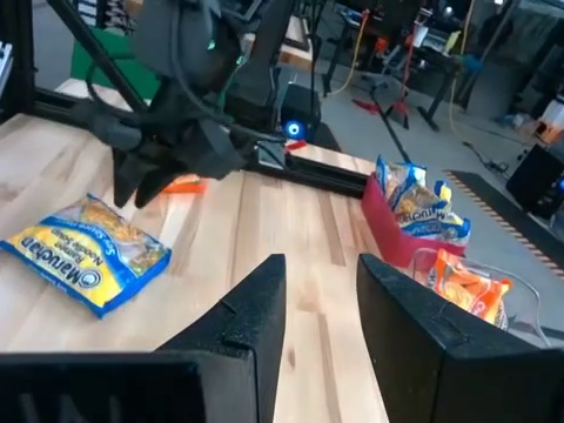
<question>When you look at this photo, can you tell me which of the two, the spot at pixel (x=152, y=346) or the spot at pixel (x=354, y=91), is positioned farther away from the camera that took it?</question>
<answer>The spot at pixel (x=354, y=91).</answer>
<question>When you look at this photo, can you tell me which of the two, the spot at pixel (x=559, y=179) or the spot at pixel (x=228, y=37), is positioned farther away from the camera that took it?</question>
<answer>The spot at pixel (x=559, y=179).</answer>
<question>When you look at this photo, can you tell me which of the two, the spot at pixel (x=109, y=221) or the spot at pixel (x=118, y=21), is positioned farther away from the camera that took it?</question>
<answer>The spot at pixel (x=118, y=21).</answer>
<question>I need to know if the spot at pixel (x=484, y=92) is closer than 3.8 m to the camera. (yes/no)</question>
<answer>No.</answer>
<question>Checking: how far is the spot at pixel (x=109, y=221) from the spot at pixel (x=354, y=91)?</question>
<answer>4.36 m.</answer>
